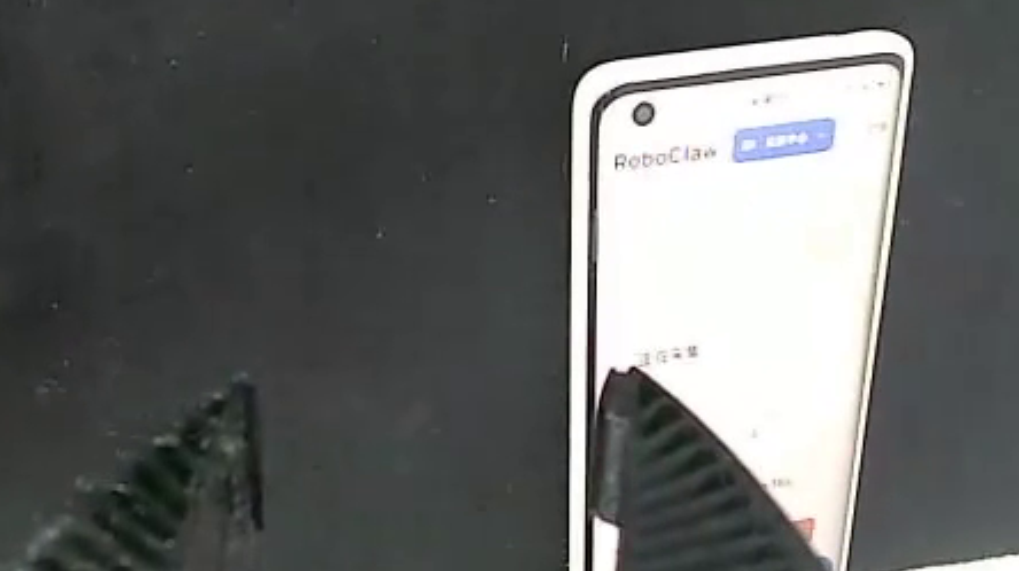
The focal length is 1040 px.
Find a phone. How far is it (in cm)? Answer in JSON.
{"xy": [735, 166], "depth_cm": 22.0}
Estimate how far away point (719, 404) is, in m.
0.245
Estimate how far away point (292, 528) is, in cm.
24.2
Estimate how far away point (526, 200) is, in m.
0.218
